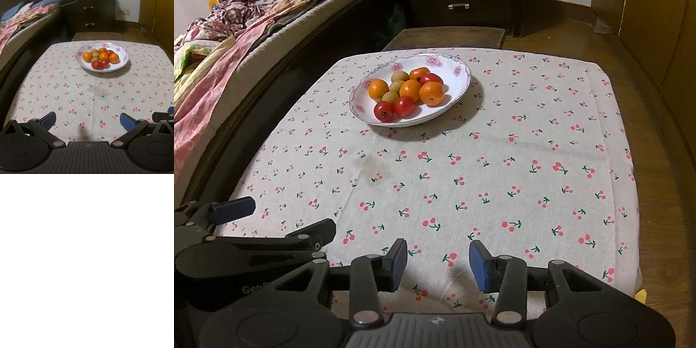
Input: The shallow white plate at <124, 62> or pixel <54, 109>, which one's closer? Tell me briefly.
Output: The nearer one is pixel <54, 109>.
Input: Pixel <71, 37> or pixel <87, 16>, which one's closer? Tell me briefly.
Output: The nearer one is pixel <87, 16>.
Input: Pixel <155, 130> or the cherry-print tablecloth at <95, 93>, which one's closer? Tell me briefly.
Output: The nearer one is pixel <155, 130>.
Input: Pixel <122, 112> or pixel <44, 71>, which one's closer? Tell me briefly.
Output: The nearer one is pixel <122, 112>.
Input: From the camera, how far is pixel <116, 25>? Tell me briefly.
Output: Roughly 127.5 cm.
Input: how far is it the cherry-print tablecloth at <95, 93> to the shallow white plate at <124, 62>
Tell me briefly.
Output: About 13.8 cm apart.
